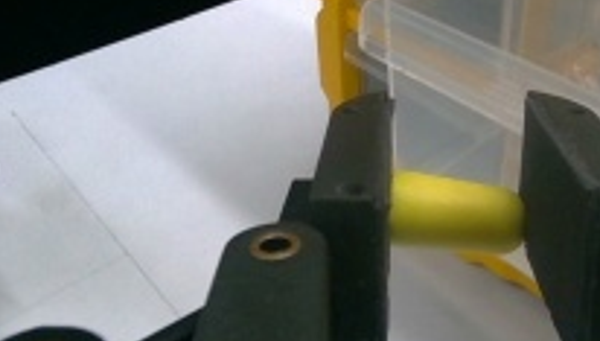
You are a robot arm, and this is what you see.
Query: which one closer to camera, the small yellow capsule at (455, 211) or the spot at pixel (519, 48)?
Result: the small yellow capsule at (455, 211)
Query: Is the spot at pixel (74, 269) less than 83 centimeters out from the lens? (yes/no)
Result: yes
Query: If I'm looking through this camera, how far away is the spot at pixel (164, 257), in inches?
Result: about 15.5 inches
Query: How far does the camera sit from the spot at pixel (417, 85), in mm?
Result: about 202 millimeters
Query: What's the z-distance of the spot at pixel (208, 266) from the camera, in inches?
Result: about 15.1 inches
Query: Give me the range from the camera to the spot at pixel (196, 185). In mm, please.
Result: about 440 millimeters
